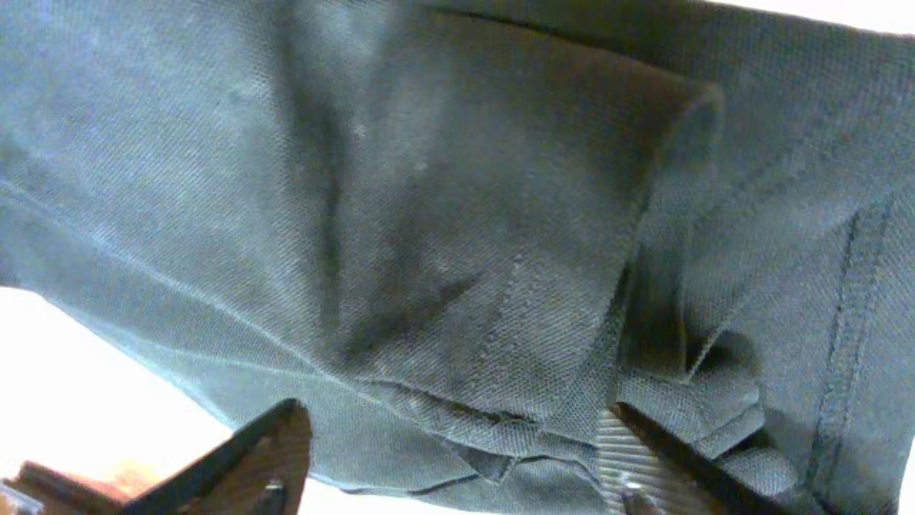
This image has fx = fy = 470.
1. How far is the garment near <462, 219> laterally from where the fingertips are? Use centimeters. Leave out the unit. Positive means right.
+0.2
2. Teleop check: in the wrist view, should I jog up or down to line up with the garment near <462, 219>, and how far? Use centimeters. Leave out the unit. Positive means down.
-3.6
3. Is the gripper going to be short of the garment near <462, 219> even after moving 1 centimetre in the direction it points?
yep
